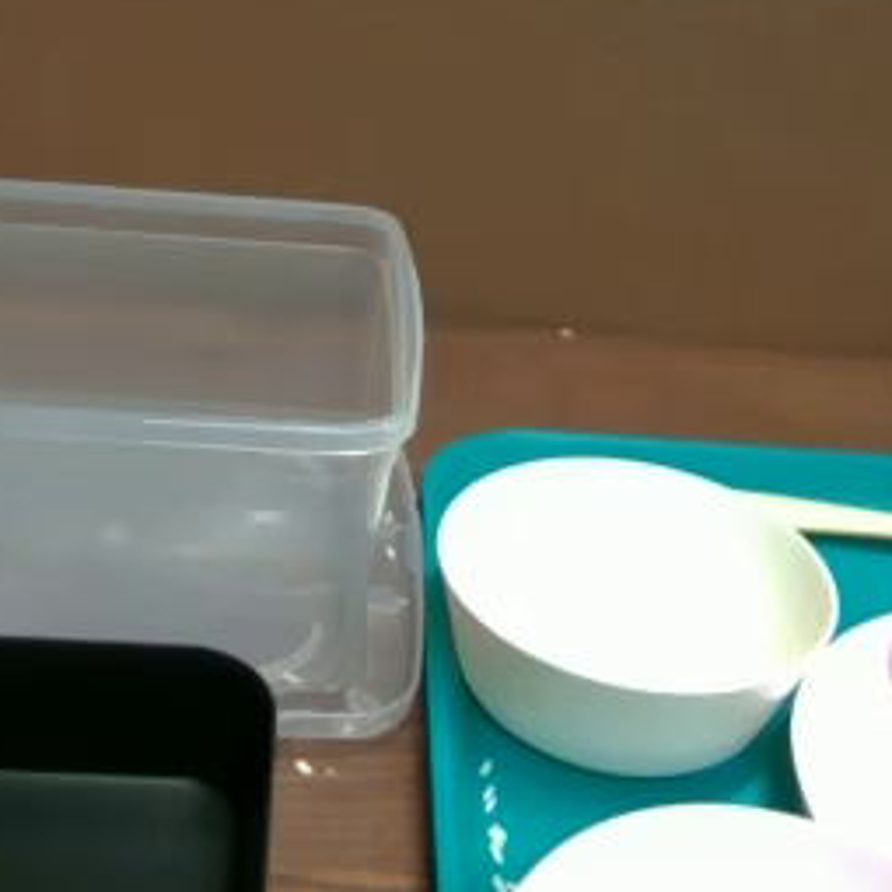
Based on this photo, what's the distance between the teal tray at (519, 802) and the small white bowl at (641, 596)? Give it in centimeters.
around 10.3 cm
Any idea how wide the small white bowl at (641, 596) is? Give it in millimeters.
around 114 mm
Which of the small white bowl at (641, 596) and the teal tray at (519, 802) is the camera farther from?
the small white bowl
